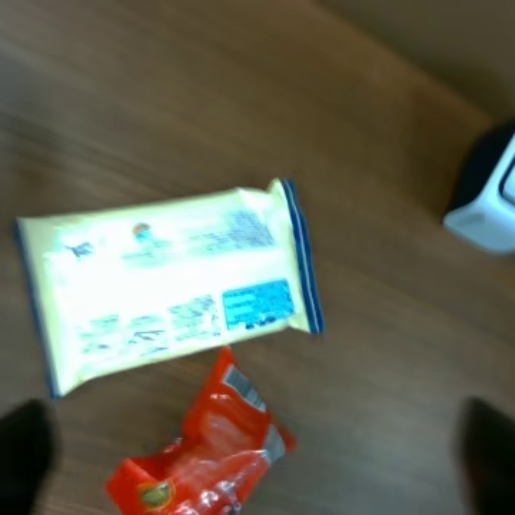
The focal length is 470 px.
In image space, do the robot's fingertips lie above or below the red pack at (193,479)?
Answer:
In the frame, the robot's fingertips are above the red pack at (193,479).
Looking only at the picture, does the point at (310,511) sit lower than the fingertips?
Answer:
Yes.
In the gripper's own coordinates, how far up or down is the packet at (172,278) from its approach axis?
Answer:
It's 0.105 m down in the gripper's frame.
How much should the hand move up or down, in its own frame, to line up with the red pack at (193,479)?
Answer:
It's 0.219 m down.
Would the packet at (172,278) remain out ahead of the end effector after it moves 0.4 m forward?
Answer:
no
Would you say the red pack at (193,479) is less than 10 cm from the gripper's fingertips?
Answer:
no
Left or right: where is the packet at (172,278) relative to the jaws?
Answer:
Left, that's it.
